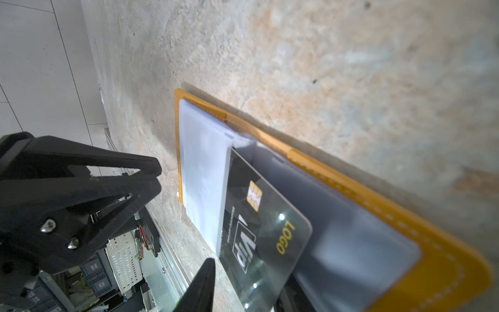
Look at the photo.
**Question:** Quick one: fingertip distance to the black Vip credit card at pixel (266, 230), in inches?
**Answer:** 1.1

